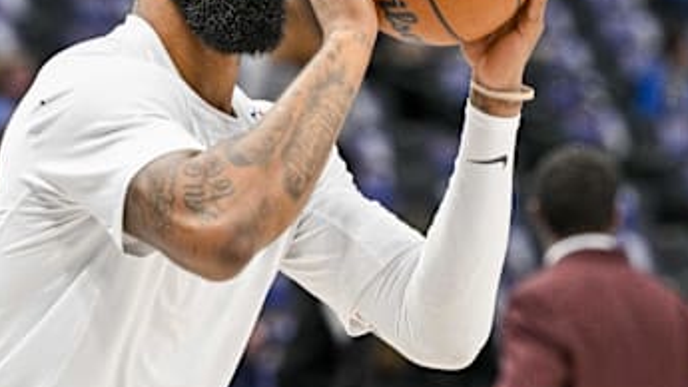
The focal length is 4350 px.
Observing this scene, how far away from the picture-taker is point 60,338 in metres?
5.90

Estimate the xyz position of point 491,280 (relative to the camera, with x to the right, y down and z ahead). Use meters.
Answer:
(0.22, 0.13, 6.35)

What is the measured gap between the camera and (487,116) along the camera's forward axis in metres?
6.28

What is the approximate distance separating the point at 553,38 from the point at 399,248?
23.8 m

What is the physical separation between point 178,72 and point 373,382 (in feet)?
27.7

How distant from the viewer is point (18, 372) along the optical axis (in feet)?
19.4

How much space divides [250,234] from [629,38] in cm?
2596

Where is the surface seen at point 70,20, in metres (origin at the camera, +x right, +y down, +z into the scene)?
(-1.59, -1.01, 25.38)

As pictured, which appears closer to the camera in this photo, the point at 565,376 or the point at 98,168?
the point at 98,168

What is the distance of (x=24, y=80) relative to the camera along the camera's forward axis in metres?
18.4

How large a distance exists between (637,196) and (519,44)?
2034cm

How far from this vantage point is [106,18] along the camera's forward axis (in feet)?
84.1

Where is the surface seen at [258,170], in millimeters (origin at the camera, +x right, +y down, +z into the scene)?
(-109, -29, 5512)

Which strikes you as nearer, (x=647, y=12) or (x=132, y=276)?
(x=132, y=276)

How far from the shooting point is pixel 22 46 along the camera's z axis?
23.6 m

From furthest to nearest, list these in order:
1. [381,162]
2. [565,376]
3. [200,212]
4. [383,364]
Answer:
[381,162] > [383,364] > [565,376] > [200,212]

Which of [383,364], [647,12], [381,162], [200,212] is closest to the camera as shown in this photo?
[200,212]

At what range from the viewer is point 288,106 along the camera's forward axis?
5651 mm

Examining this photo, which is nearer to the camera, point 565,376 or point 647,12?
point 565,376

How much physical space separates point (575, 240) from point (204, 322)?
14.0ft

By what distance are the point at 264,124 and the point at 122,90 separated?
12.4 inches

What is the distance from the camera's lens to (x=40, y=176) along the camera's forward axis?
19.2 feet

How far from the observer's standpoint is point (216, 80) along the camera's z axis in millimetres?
6373
